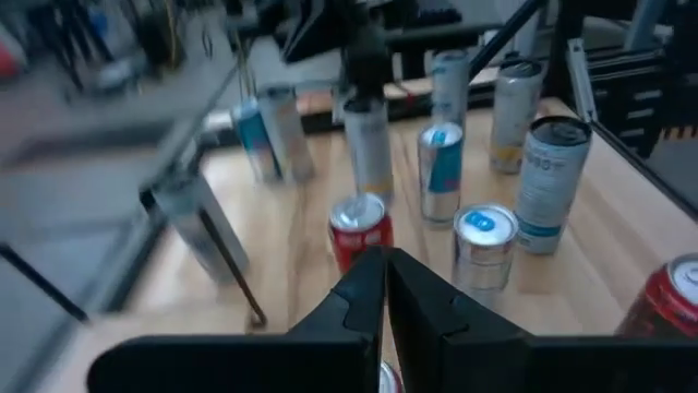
What is the distance between the camera and the blue-topped can at (440, 152)?
Answer:
0.401 m
Need to know how long the blue-topped can at (440, 152) is before moving on.
Answer:
0.131 m
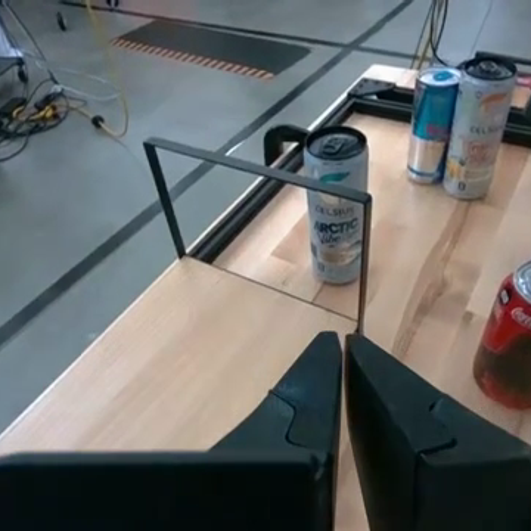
What is the distance between the camera and the blue-topped can at (438, 80)?
Answer:
0.532 m
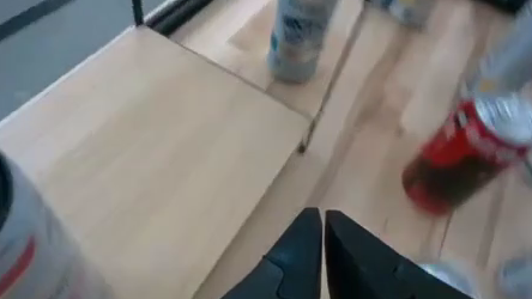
What is the distance between the camera and the red cola can at (488, 135)?
Answer:
0.280 m
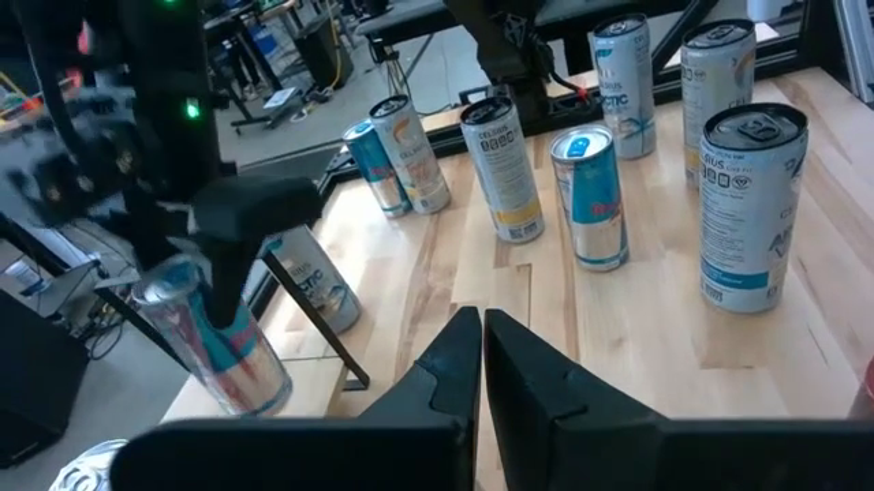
What is the distance between the camera and the blue-topped can at (583, 152)?
Answer:
0.362 m
